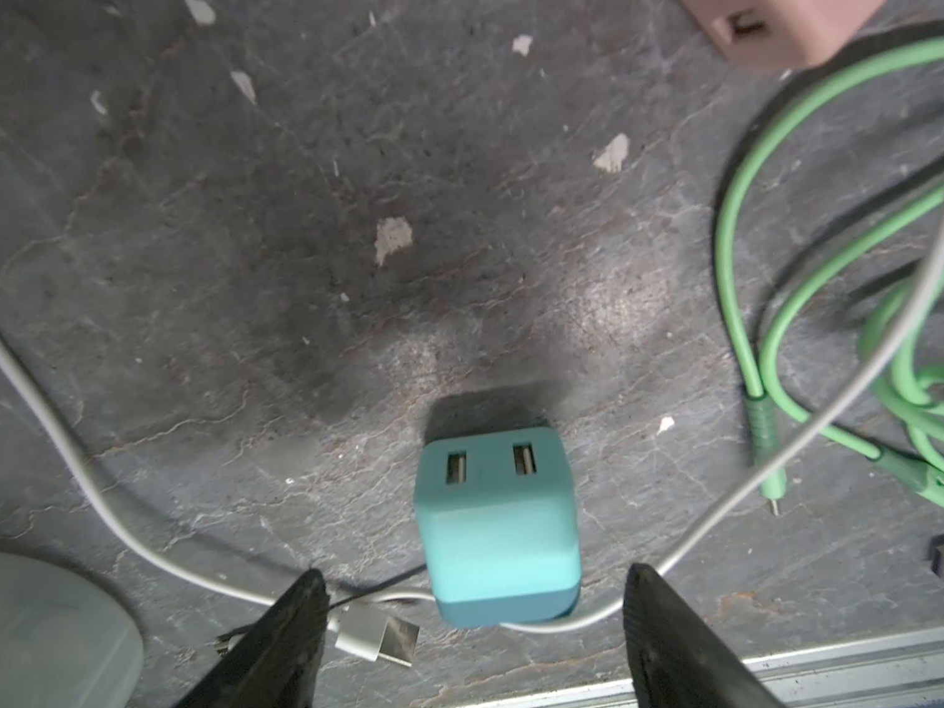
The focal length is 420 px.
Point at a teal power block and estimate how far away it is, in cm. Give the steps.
Pixel: (497, 511)
Edge pixels: (422, 539), (576, 519)
Apparent size = √((576 - 422)² + (539 - 519)²) = 155 px
Real size ≈ 3.8 cm
Depth = focal length · real size / apparent size = 420 · 3.8 / 155 = 10.3 cm
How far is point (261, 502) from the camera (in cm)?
13.2
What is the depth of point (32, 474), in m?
0.125
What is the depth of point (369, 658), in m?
0.166
